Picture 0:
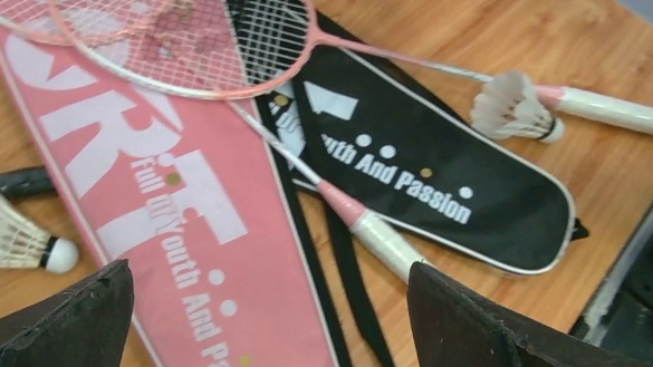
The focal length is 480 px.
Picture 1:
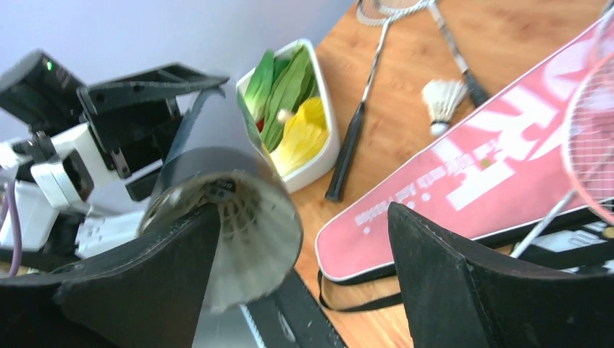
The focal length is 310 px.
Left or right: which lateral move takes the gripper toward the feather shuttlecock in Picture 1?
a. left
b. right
b.
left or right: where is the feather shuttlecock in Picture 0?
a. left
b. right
b.
